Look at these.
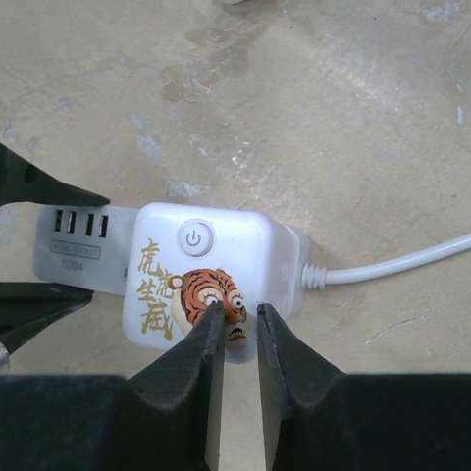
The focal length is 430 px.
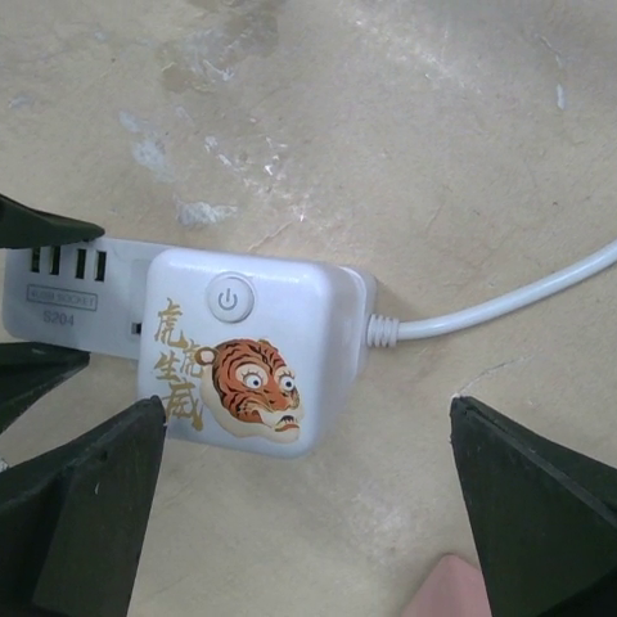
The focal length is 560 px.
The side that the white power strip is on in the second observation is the left.
